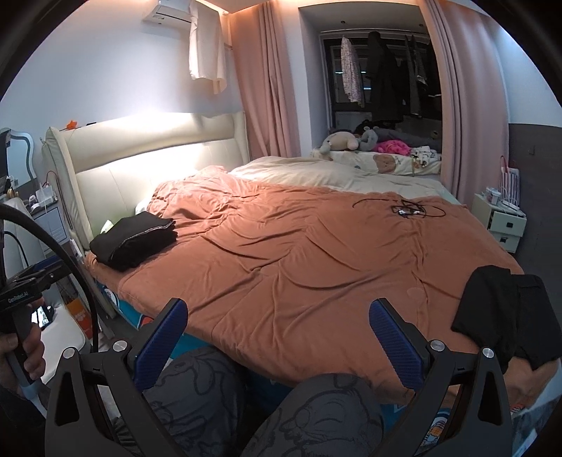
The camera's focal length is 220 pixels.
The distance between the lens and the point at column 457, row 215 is 63.7 centimeters.
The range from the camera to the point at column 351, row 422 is 16.7 centimeters.
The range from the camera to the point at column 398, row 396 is 19.7 centimeters.
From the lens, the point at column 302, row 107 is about 160.9 centimeters away.
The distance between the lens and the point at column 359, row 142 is 158.5 centimeters.
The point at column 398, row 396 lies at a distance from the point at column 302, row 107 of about 192.1 centimeters.
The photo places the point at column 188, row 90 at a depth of 133.9 centimeters.
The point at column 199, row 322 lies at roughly 35.0 centimeters from the camera.
